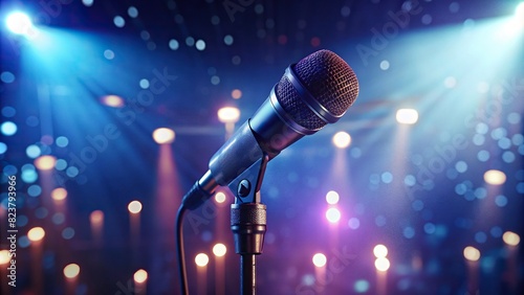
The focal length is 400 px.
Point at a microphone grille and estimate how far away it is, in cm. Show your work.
Location: (321, 87)
Endpoints: (286, 111), (349, 66)
Apparent size = √((349 - 286)² + (111 - 66)²) = 77 px
True size ≈ 6.2 cm
Distance from the camera = focal length · true size / apparent size = 400 · 6.2 / 77 = 32.2 cm
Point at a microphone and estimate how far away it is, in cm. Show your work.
Location: (281, 118)
Endpoints: (182, 204), (346, 64)
Apparent size = √((346 - 182)² + (204 - 64)²) = 216 px
True size ≈ 17.6 cm
Distance from the camera = focal length · true size / apparent size = 400 · 17.6 / 216 = 32.6 cm
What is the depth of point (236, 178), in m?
0.359
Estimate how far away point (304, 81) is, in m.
0.319
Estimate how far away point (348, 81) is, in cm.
32.2
